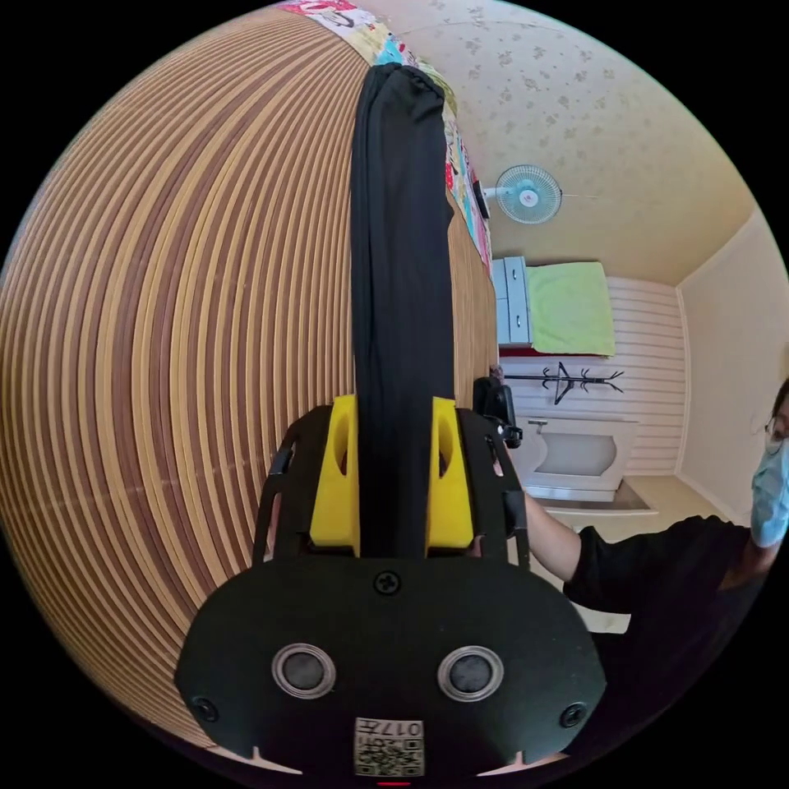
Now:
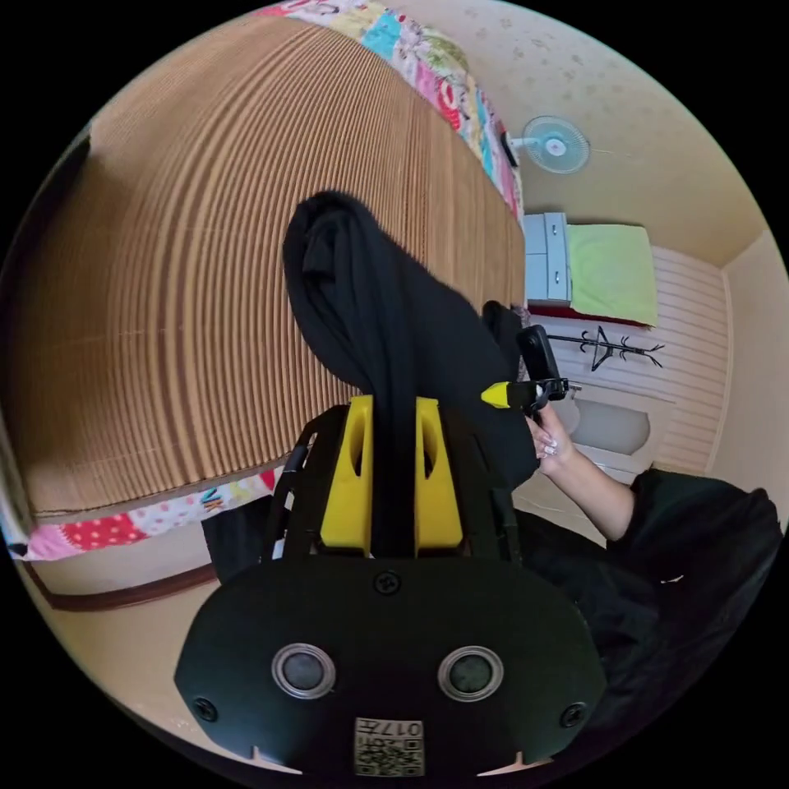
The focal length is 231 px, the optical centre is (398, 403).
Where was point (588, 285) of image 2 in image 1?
[547, 325]
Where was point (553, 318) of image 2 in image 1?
[516, 358]
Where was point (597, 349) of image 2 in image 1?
[559, 384]
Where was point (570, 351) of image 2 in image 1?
[533, 388]
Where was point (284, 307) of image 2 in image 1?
hidden
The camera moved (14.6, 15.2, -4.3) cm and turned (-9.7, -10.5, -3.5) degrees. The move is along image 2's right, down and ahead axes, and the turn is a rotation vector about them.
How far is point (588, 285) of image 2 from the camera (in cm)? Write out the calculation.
In image 1: (547, 325)
Lens distortion: too large to triangulate
Estimated depth ~ 198.1 cm
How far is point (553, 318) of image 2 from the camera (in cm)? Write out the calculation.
In image 1: (516, 358)
Lens distortion: too large to triangulate
Estimated depth ~ 259.0 cm
